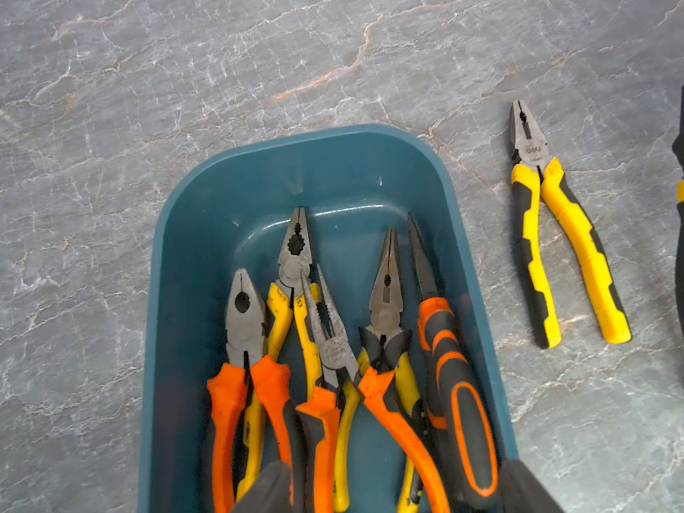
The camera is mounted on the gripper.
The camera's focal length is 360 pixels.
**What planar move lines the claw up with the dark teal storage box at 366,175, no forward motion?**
Jog 0.013 meters to the left and 0.036 meters up.

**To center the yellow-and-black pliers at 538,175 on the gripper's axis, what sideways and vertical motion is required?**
Shift it 0.105 meters to the right and 0.033 meters up.

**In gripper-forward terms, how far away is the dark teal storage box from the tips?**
0.180 meters.

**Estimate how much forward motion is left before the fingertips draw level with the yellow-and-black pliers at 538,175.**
Roughly 0.191 meters.

